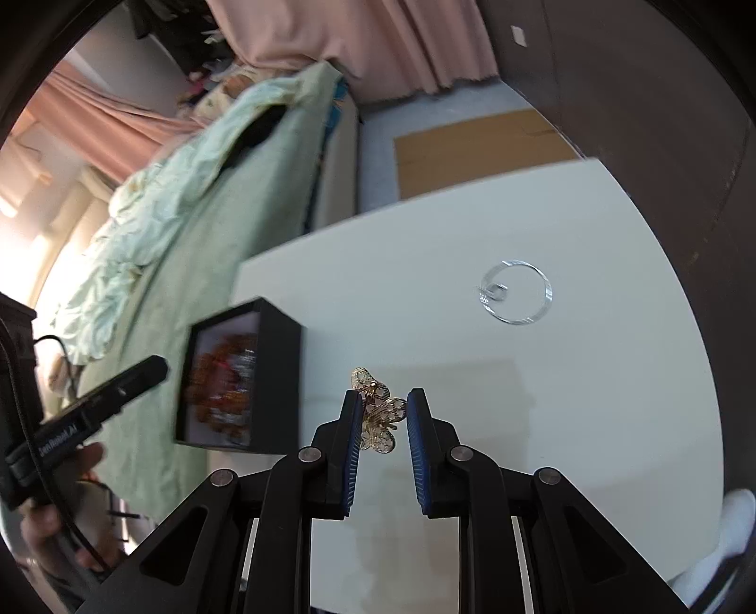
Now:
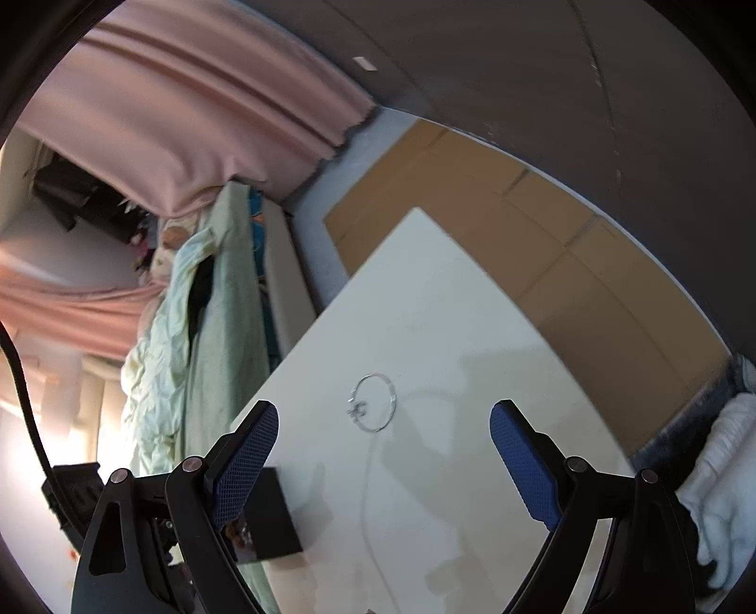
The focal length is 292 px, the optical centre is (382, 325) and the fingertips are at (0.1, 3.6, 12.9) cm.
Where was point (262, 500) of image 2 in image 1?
[273, 356]
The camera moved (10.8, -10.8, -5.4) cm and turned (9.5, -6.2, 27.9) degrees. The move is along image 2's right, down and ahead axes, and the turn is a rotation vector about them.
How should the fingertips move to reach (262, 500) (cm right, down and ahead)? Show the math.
In image 1: (273, 356)
Lens distortion: too large to triangulate
Estimated depth ≈ 26.6 cm
Right of the camera ≈ -13.6 cm
Down from the camera ≈ 19.9 cm
From the fingertips = (right, down, depth) − fingertips = (-13.6, 19.9, 26.6) − (0.1, 3.6, 12.9) = (-13.7, 16.3, 13.7) cm
Would closing now pinch that exact spot? no
